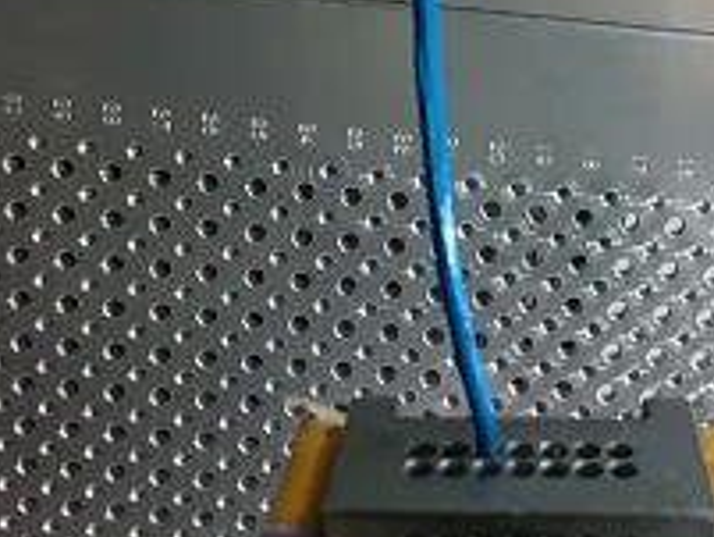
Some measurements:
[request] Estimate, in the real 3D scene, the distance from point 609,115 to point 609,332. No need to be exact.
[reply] It comes to 10 cm.
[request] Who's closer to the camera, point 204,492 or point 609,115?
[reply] The nearer one is point 609,115.
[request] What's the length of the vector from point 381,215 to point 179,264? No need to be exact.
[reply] 9 cm or so.
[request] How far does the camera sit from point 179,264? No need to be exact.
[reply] Looks like 48 cm.
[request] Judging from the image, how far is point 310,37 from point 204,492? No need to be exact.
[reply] Close to 21 cm.
